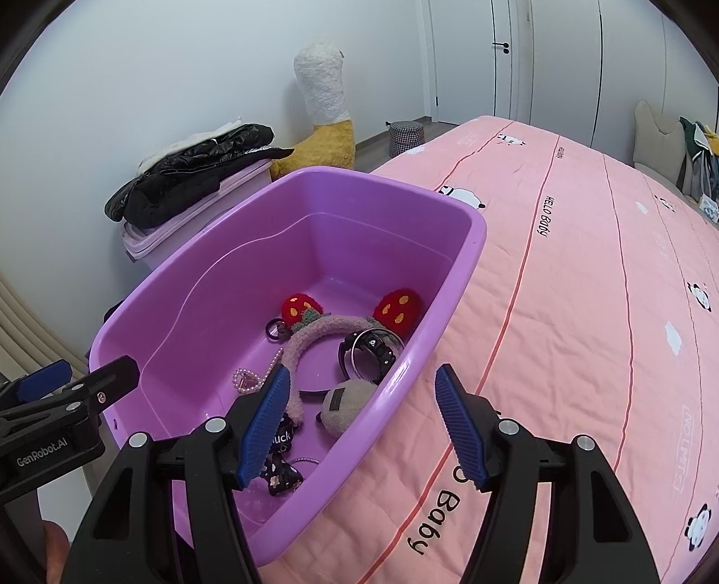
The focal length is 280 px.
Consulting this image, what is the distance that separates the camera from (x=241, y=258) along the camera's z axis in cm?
31.8

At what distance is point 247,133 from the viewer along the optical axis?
3.253 feet

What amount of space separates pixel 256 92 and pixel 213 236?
1555mm

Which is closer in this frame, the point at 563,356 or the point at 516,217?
the point at 563,356

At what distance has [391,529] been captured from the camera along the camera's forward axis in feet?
0.713

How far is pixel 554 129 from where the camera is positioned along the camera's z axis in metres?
1.462

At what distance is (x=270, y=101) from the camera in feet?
4.486

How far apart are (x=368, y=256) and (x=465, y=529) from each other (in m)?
0.369

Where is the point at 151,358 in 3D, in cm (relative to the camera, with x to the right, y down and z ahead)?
(-22.7, 7.0, 23.9)

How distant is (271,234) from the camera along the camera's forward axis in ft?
1.131

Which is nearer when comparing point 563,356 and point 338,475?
point 338,475

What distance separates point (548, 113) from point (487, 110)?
931 mm

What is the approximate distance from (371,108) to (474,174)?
74.29 inches

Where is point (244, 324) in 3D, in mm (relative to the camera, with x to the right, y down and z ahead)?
(-155, 43, 357)

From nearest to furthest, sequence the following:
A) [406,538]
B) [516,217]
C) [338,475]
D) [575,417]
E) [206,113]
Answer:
[338,475], [406,538], [575,417], [516,217], [206,113]

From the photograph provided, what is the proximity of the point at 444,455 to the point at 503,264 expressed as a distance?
1.100 feet

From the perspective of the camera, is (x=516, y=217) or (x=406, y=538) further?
(x=516, y=217)

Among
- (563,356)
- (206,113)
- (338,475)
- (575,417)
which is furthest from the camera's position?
(206,113)

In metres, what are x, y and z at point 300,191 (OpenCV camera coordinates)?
(-0.078, -0.134, 0.353)

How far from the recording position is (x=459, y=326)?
1.253 ft

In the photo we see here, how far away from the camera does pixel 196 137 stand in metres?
0.963

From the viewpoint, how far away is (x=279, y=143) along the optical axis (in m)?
1.580

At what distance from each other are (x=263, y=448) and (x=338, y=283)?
0.374 metres
